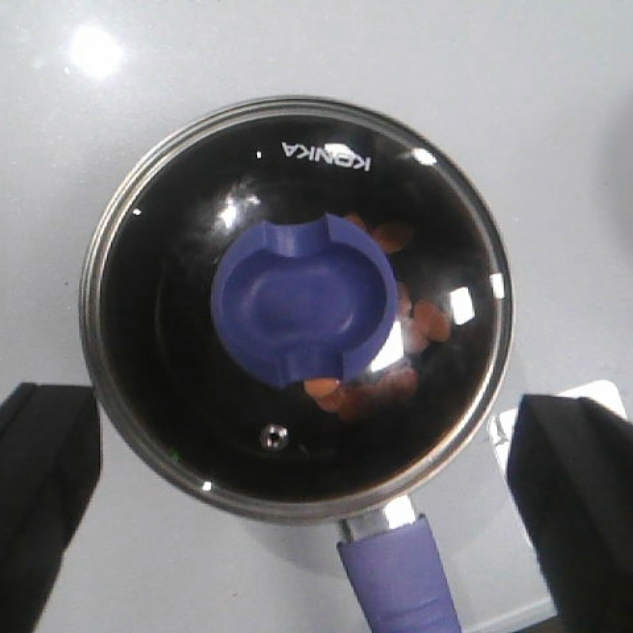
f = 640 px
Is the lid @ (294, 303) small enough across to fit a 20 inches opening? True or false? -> true
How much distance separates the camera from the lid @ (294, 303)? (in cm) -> About 21.3 centimeters from the camera.
